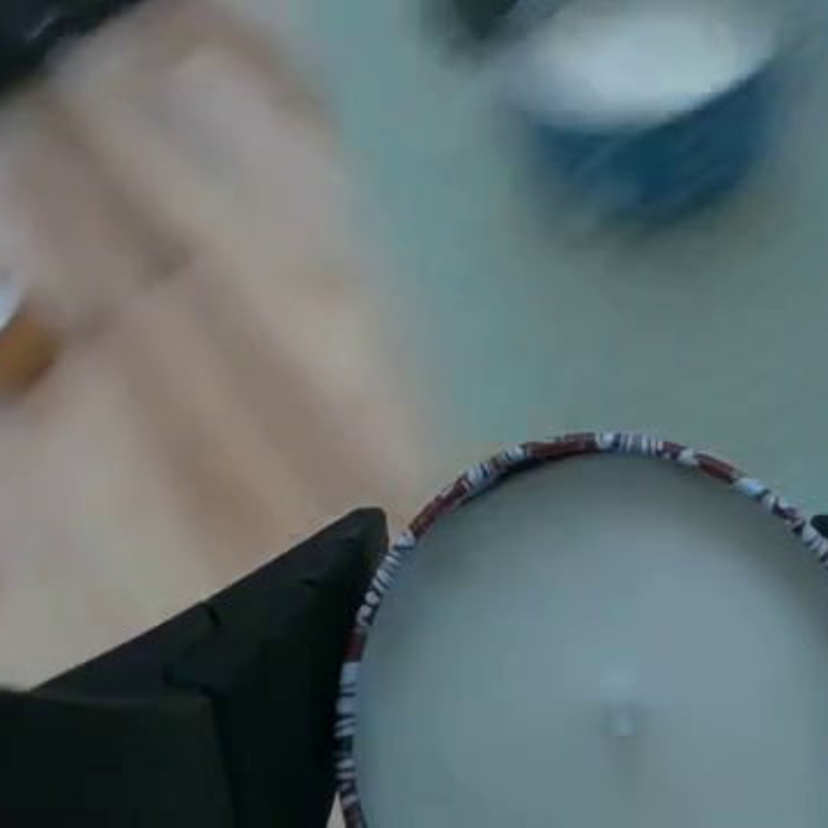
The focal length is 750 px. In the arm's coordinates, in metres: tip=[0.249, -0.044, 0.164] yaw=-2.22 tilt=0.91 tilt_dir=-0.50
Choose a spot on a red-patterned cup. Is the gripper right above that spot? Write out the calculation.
Red-patterned cup: at (612, 645)
Where the gripper would land: (598, 543)
Error right in the image: about 0.003 m
Error up in the image: about -0.020 m
Image right, in the arm's axes = (cos(yaw), sin(yaw)) = (cos(-2.22), sin(-2.22)) = (-0.605, -0.797)
Image up, in the arm's axes = (-sin(yaw), cos(yaw)) = (0.797, -0.605)
Move = error right * image right + error up * image up = 0.003 * (-0.605, -0.797) + (-0.020) * (0.797, -0.605) = (-0.018, 0.010) m
Goal = tip + move = (0.249, -0.044) + (-0.018, 0.010) = (0.231, -0.034) m
Length of the move = sqrt((-0.018)^2 + 0.010^2) = 0.021 m
Lined up (within 0.02 m)? 0.021 >= 0.02, so no
